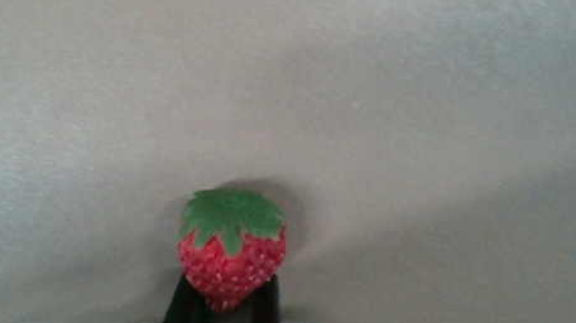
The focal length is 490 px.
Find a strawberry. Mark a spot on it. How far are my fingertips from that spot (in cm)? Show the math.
Where the fingertips would meet: at (228, 320), depth ≈ 16.4 cm
Strawberry: at (234, 230), depth ≈ 13.4 cm
Forward = object depth - fingertip depth = 13.4 - 16.4 = -3.0 cm
Right of the fingertips ≈ 0.4 cm
Down from the fingertips ≈ -3.6 cm
Total distance = √(forward² + right² + down²) = √((-3.0)² + 0.4² + (-3.6)²) = 4.7 cm
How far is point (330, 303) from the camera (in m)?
0.156
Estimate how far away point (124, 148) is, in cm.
15.5
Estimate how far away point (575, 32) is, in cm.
14.9
